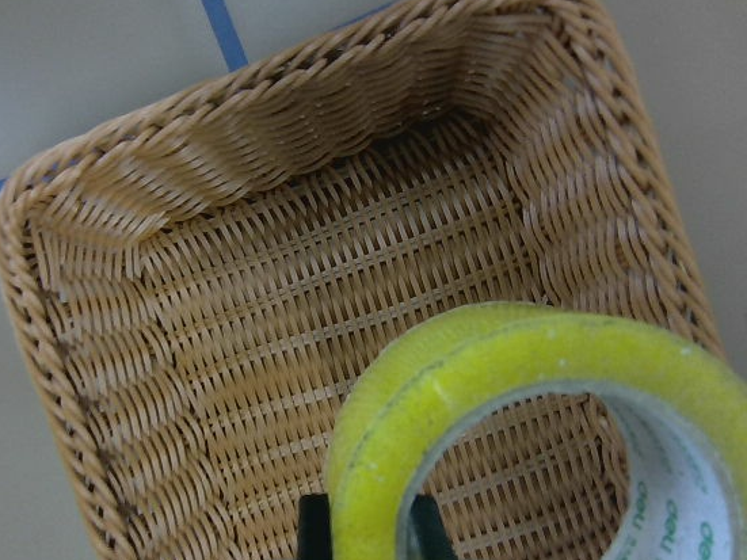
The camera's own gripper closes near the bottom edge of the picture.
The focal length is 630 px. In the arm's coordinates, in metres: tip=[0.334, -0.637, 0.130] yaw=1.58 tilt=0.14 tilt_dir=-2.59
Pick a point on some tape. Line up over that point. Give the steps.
Tape: pixel (480, 358)
Where the gripper would land: (365, 535)
Offset right in the image ≈ 0.025 m
Offset up in the image ≈ 0.047 m
Image right, in the arm's axes = (cos(yaw), sin(yaw)) = (cos(1.58), sin(1.58)) = (-0.009, 1.000)
Image up, in the arm's axes = (-sin(yaw), cos(yaw)) = (-1.000, -0.009)
Move = offset right × image right + offset up × image up = 0.025 × (-0.009, 1.000) + 0.047 × (-1.000, -0.009) = (-0.047, 0.025) m
New position = tip + move = (0.334, -0.637) + (-0.047, 0.025) = (0.287, -0.612) m
Length of the move = √((-0.047)² + 0.025²) = 0.053 m
Lined up to begin with (within 0.02 m)? 0.053 ≥ 0.02, so no
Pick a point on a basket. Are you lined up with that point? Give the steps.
Basket: pixel (212, 256)
Where the gripper would land: (365, 535)
Offset right in the image ≈ -0.070 m
Offset up in the image ≈ 0.085 m
Image right, in the arm's axes = (cos(yaw), sin(yaw)) = (cos(1.58), sin(1.58)) = (-0.009, 1.000)
Image up, in the arm's axes = (-sin(yaw), cos(yaw)) = (-1.000, -0.009)
Move = offset right × image right + offset up × image up = -0.070 × (-0.009, 1.000) + 0.085 × (-1.000, -0.009) = (-0.084, -0.071) m
New position = tip + move = (0.334, -0.637) + (-0.084, -0.071) = (0.250, -0.708) m
Length of the move = √((-0.084)² + (-0.071)²) = 0.110 m
Lined up (within 0.02 m)? 0.110 ≥ 0.02, so no
